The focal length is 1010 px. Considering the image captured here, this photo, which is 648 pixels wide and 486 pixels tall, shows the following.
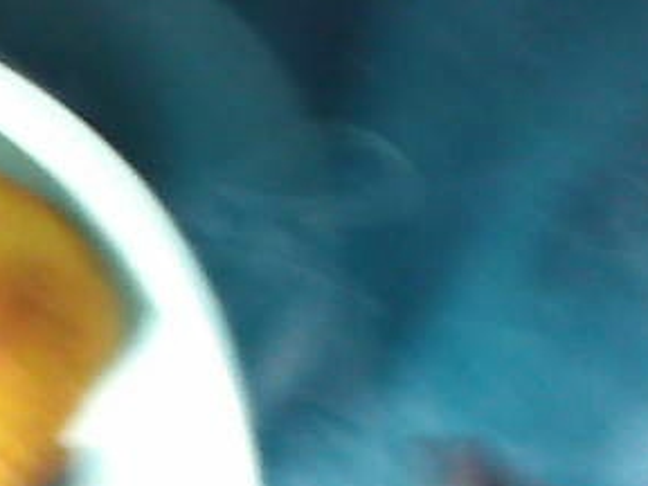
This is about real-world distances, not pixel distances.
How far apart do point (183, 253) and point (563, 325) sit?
2.31 inches

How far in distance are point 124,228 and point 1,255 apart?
0.042 ft

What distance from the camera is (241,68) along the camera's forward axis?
148 millimetres

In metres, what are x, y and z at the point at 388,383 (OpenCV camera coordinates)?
(0.010, 0.022, 0.161)

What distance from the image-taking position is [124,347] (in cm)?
11.3

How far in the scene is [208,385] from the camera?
4.23 inches

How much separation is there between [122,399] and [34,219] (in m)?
0.025

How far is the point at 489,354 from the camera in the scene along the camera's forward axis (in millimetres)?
158

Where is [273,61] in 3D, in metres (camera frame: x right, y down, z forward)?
(-0.007, -0.026, 0.147)

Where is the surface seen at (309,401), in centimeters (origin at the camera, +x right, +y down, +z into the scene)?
(-0.2, 2.5, 16.2)

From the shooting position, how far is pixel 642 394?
6.25 inches

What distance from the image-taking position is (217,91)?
149mm

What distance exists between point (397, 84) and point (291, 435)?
5.9 cm

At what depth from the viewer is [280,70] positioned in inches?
5.81

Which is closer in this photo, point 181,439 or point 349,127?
point 181,439

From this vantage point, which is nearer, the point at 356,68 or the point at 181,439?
the point at 181,439

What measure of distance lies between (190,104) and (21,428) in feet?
0.190

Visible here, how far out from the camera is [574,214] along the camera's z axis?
15.1cm

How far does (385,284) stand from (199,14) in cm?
4.9

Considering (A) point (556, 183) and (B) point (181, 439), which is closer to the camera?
(B) point (181, 439)

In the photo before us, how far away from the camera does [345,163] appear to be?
0.151 metres
